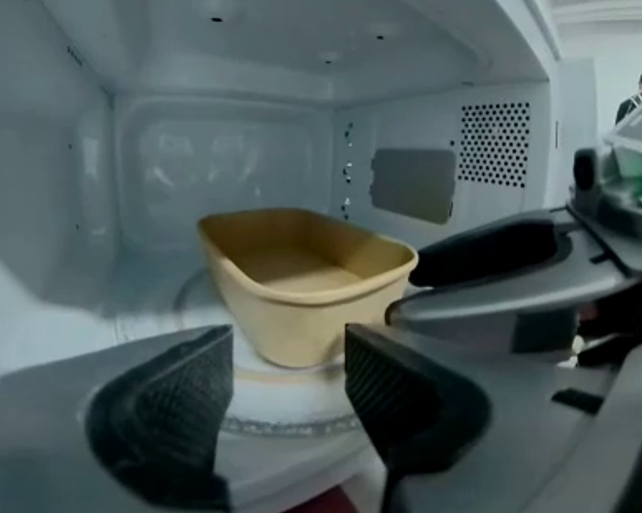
| point (380,40)/point (347,65) closer to camera | Point (380,40). |
| sensor-to-point (476,113) distance | 176 mm. |
| point (500,304) camera distance | 90 mm. |
| point-to-point distance point (140,63)–point (289,95) | 164 mm. |
| additional distance point (289,95) beyond point (107,279) | 64 mm. |
